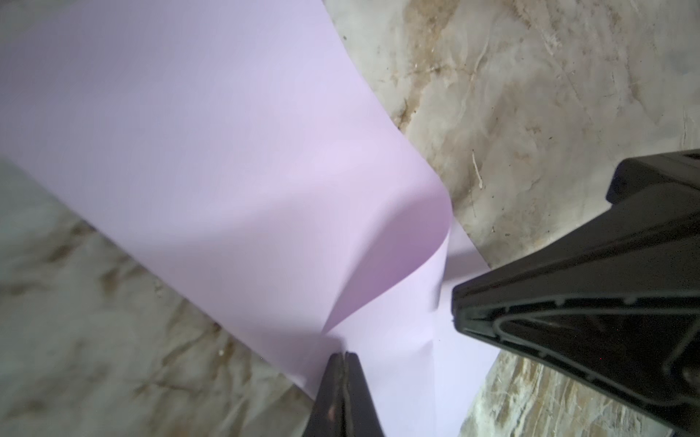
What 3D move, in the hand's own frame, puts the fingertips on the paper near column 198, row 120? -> 4.4 centimeters left, 8.2 centimeters up, 2.1 centimeters forward
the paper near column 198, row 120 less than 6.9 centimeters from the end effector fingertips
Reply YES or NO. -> NO
